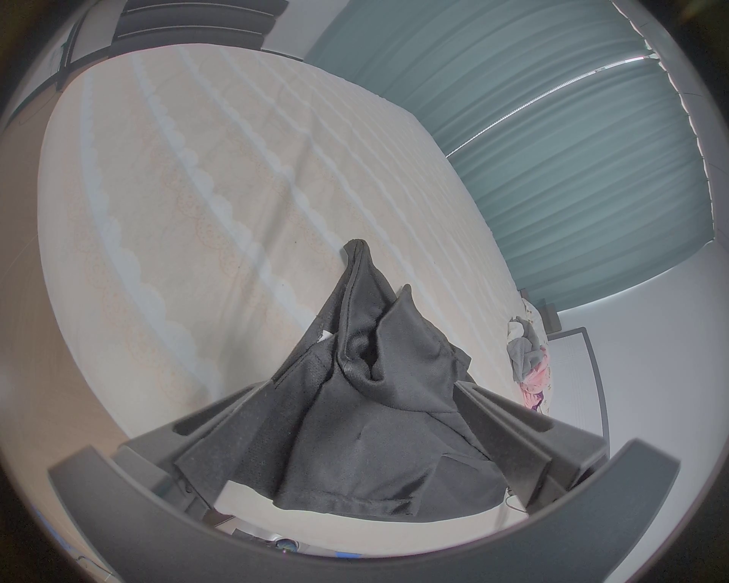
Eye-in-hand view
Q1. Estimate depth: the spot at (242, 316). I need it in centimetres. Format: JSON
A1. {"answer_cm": 11.6}

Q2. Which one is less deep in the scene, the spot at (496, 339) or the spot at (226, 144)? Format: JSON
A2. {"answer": "spot at (226, 144)"}

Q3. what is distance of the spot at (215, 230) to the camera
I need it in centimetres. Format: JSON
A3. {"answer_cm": 11.6}

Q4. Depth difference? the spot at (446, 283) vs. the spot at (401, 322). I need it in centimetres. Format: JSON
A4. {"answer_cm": 14.2}

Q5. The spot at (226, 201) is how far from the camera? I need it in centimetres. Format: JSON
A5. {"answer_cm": 12.6}

